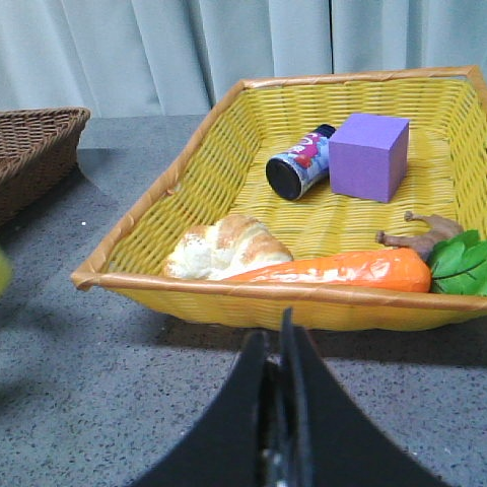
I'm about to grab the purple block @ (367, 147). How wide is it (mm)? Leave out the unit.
77
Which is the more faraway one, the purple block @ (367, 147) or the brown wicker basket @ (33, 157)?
brown wicker basket
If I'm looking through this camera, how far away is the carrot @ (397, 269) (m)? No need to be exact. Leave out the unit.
0.30
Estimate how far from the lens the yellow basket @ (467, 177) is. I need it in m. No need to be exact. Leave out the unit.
0.45
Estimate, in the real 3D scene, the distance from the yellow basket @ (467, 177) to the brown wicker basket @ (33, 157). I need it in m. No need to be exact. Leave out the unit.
0.43
